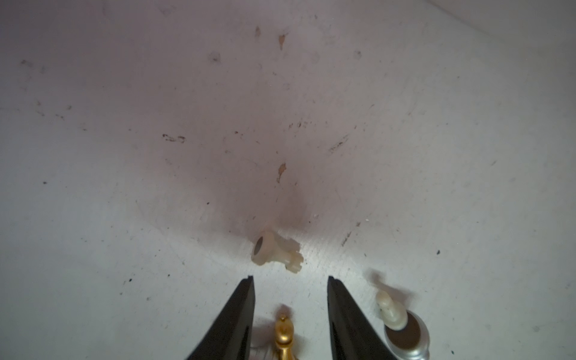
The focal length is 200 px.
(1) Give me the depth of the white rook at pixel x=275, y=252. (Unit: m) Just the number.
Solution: 0.113
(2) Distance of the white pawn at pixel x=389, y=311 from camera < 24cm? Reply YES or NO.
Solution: YES
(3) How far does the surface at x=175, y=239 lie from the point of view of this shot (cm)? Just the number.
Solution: 11.7
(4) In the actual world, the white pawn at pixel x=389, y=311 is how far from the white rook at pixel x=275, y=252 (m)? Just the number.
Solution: 0.081
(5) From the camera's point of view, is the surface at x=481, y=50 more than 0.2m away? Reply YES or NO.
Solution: NO
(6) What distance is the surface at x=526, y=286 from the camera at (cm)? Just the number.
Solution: 13.7
